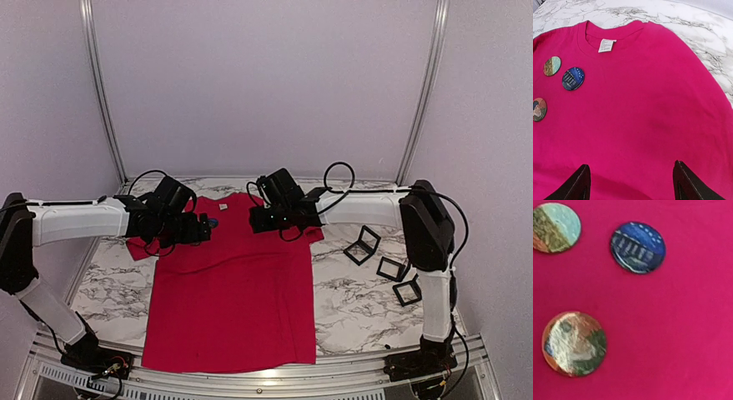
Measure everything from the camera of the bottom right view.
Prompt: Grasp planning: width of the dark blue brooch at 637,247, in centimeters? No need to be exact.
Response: 4 centimeters.

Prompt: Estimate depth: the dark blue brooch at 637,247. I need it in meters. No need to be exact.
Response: 0.22 meters.

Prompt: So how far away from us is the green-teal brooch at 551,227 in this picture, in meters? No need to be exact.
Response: 0.20 meters.

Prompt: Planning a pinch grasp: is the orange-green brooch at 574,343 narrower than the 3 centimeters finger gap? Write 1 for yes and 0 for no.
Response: 0

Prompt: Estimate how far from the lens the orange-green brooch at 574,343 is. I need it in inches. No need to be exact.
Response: 7 inches.

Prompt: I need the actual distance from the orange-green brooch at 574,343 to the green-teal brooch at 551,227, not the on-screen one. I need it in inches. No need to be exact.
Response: 4 inches.

